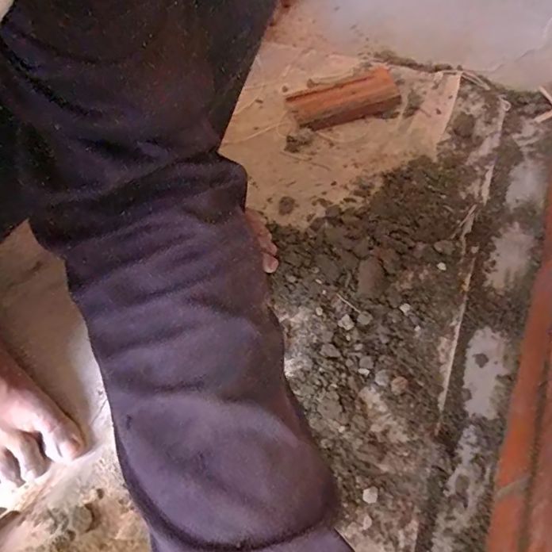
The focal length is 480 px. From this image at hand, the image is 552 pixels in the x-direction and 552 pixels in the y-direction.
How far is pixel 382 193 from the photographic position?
560mm

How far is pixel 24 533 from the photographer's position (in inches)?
14.90

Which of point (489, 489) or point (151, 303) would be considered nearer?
point (151, 303)

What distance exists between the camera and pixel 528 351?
1.503 ft

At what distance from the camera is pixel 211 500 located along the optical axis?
17.7cm

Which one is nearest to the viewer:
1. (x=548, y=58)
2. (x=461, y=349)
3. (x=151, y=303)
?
(x=151, y=303)

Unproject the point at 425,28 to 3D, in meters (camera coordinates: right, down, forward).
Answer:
(0.258, -0.427, 0.820)

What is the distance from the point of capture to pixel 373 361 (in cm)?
45.1

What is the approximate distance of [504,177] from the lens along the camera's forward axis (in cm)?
58.4

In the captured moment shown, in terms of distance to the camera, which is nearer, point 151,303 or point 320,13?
point 151,303

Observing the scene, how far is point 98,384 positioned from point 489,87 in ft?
1.999

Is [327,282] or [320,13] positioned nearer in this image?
[327,282]

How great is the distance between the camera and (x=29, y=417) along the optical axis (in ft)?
1.337

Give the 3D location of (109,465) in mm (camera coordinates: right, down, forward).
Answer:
(-144, 164, 413)

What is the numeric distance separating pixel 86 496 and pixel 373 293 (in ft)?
1.053

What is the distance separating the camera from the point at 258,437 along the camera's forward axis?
0.188m

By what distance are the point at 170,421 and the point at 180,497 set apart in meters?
0.029

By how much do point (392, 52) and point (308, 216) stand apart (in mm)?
345

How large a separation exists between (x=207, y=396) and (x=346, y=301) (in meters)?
0.308

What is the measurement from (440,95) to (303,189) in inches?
9.27

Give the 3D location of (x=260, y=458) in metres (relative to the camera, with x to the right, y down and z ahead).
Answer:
(-0.006, 0.071, 0.185)

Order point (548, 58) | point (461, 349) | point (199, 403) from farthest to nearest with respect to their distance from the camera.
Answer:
point (548, 58)
point (461, 349)
point (199, 403)

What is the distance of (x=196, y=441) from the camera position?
18.7cm
